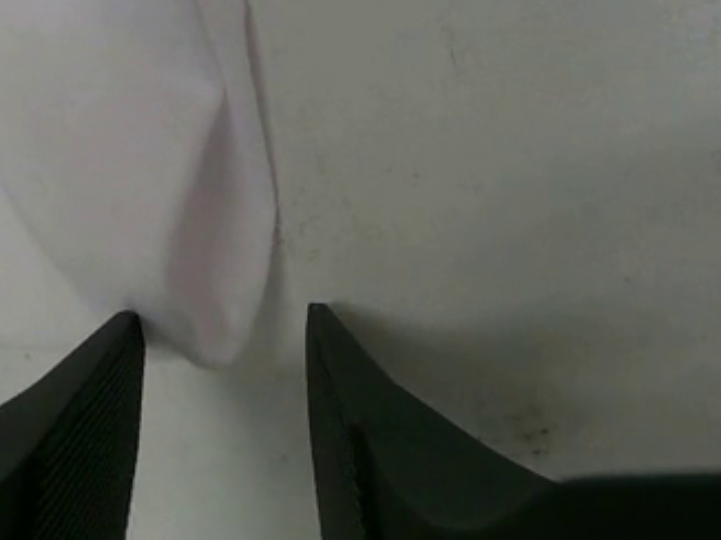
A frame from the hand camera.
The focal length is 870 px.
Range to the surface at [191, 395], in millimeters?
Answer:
Roughly 174 mm
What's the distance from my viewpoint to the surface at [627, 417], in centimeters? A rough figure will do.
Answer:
Roughly 13 cm
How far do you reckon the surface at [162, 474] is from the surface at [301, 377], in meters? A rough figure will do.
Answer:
Roughly 0.05 m
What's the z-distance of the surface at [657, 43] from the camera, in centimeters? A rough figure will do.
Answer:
Roughly 12 cm
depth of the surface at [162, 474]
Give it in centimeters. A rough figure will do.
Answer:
Roughly 18 cm
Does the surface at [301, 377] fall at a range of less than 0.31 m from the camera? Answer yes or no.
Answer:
Yes
